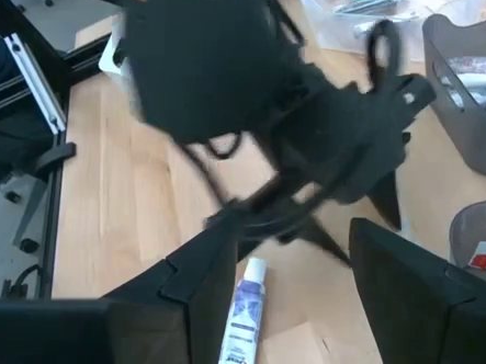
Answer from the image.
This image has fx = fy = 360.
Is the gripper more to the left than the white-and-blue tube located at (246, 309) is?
nope
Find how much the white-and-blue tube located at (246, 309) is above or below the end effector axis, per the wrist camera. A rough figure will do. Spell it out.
down fifteen centimetres
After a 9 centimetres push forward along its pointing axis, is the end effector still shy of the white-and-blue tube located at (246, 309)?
yep
